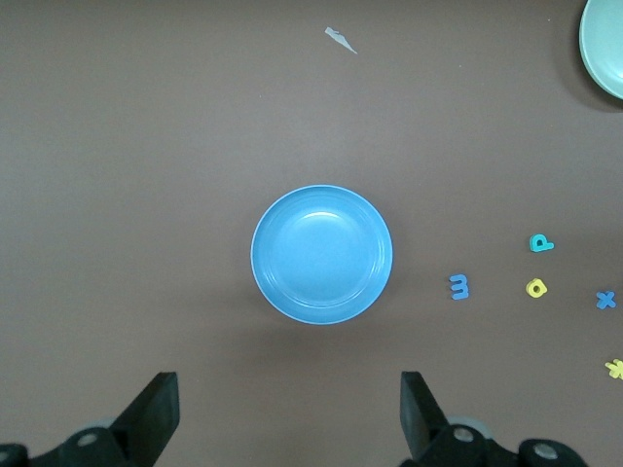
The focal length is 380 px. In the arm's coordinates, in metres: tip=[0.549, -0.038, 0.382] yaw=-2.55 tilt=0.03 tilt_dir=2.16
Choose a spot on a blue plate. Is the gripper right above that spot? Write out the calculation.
Blue plate: at (322, 254)
Going straight down, the gripper lands at: (307, 248)
Offset right in the picture ≈ 0.022 m
Offset up in the picture ≈ -0.009 m
Picture right, in the arm's axes = (cos(yaw), sin(yaw)) = (cos(-2.55), sin(-2.55)) = (-0.830, -0.558)
Picture up, in the arm's axes = (-sin(yaw), cos(yaw)) = (0.558, -0.830)
Move = offset right × picture right + offset up × picture up = 0.022 × (-0.830, -0.558) + (-0.009) × (0.558, -0.830) = (-0.023, -0.005) m
New position = tip + move = (0.549, -0.038) + (-0.023, -0.005) = (0.526, -0.043) m
Length of the move = √((-0.023)² + (-0.005)²) = 0.024 m
Lined up (within 0.02 m)? 0.024 ≥ 0.02, so no
